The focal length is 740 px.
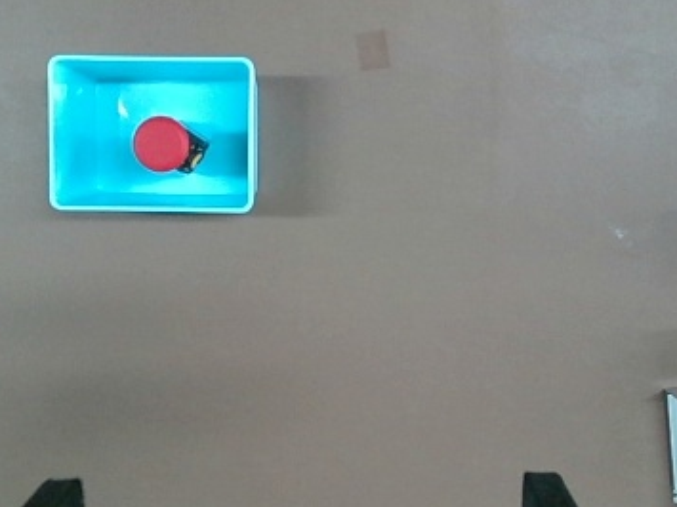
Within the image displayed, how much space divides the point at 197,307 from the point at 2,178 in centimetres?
18.6

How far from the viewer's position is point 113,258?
0.598m

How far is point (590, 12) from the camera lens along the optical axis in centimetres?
56.5

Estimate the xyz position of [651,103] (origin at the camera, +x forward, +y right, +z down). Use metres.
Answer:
(0.573, 0.248, -0.119)

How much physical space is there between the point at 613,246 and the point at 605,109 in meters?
0.110

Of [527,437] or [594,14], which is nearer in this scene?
[594,14]

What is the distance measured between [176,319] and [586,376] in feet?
1.101

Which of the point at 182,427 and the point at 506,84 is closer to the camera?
the point at 506,84

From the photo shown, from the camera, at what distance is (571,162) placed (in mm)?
580

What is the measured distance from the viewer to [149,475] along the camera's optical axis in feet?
2.030

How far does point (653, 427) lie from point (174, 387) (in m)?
0.392

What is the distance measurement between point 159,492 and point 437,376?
24.8 cm

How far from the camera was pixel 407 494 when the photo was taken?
0.617 meters

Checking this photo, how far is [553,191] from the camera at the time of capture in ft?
1.915

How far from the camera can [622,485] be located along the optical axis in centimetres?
61.2

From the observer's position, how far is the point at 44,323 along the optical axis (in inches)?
23.83

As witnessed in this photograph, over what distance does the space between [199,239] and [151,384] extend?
0.125 metres

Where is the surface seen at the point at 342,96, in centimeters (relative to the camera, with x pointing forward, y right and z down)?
(57.8, 0.3, -12.4)

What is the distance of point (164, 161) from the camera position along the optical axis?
20.04 inches

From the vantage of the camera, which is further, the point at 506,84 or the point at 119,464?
the point at 119,464

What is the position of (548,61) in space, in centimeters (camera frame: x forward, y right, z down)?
(57.1, 16.5, -15.1)
